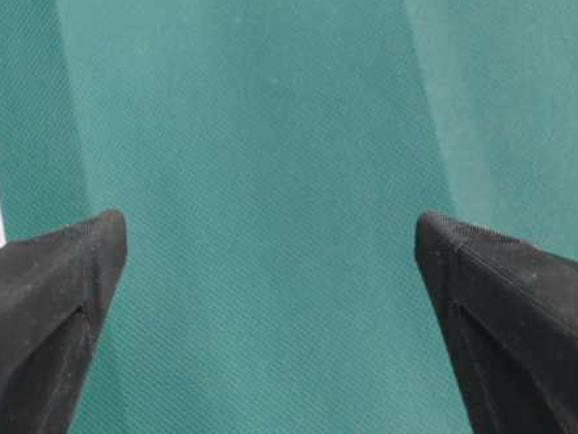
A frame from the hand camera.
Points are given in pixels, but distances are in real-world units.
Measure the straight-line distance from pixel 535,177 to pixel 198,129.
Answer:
approximately 10cm
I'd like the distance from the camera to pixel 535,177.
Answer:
approximately 24cm
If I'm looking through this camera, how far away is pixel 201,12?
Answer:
approximately 26cm
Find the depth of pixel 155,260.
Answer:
approximately 24cm
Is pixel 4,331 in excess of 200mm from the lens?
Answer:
no
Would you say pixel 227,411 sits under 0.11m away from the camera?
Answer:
no
